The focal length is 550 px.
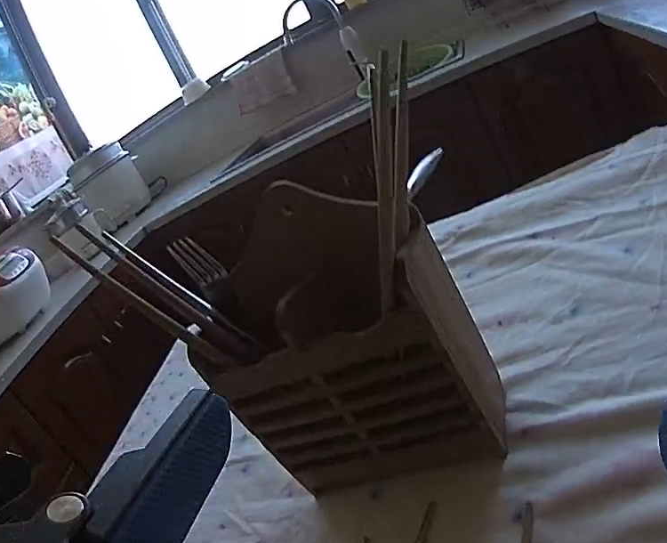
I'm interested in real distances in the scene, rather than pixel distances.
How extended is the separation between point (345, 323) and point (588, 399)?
0.491ft

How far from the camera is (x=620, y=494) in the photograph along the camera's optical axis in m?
0.229

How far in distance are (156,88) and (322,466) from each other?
2200 millimetres

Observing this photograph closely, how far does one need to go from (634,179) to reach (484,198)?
918mm

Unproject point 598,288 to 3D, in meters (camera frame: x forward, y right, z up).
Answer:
(0.367, 0.192, -0.014)

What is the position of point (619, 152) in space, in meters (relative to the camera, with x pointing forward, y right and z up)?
(0.513, 0.299, 0.125)

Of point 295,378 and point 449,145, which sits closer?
point 295,378

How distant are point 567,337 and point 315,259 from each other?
0.178 m

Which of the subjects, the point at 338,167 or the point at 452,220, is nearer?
the point at 452,220

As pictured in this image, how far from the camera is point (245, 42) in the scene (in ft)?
6.672

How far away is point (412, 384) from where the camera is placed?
28.3cm

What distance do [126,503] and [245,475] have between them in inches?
14.10

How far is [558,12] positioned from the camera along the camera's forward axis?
48.68 inches

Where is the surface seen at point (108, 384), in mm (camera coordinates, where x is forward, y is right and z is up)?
(1333, -596, -293)

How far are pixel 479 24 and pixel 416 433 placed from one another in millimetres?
1575

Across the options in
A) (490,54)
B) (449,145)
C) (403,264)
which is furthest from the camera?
(449,145)

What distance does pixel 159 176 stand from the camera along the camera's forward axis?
2.183m

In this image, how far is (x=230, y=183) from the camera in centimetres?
150.0

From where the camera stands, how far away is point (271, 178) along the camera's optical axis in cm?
146.9

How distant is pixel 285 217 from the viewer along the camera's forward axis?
1.061 feet

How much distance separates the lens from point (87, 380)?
4.179 ft

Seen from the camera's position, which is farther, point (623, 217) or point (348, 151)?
point (348, 151)

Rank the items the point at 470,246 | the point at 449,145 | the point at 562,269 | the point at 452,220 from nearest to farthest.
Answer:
the point at 562,269 < the point at 470,246 < the point at 452,220 < the point at 449,145
